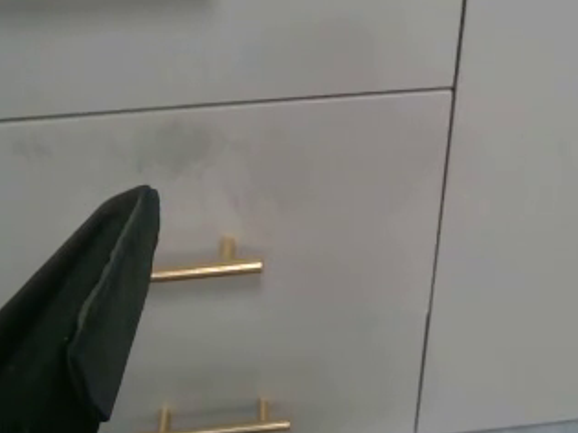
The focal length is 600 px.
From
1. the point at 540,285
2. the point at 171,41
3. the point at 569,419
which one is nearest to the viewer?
the point at 171,41

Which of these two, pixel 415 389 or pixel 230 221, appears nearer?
pixel 230 221

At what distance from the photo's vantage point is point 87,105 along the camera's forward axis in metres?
0.342

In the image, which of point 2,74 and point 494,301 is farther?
point 494,301

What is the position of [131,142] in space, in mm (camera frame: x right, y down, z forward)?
(-91, -43, 360)

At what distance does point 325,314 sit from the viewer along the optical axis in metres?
0.484

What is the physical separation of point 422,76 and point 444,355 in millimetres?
298

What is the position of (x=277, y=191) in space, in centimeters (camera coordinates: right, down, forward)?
(-0.6, -1.6, 39.0)

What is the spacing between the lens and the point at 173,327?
19.22 inches

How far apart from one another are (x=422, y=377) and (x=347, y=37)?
364 millimetres

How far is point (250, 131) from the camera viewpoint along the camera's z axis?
0.356 m

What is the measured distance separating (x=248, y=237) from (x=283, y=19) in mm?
162

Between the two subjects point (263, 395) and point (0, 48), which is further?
point (263, 395)

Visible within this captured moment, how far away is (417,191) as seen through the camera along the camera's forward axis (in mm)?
394

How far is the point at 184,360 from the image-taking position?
0.523m

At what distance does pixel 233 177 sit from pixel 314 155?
0.053 meters

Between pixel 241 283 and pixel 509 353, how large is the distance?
0.877 feet

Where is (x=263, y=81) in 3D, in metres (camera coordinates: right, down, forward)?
(-0.014, -0.074, 0.334)

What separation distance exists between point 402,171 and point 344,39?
0.102 m

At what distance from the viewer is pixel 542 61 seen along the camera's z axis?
0.328m

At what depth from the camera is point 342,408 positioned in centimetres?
59.7

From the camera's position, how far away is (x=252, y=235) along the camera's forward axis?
1.370 feet

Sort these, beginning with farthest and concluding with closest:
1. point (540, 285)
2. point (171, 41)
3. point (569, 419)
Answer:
point (569, 419) → point (540, 285) → point (171, 41)
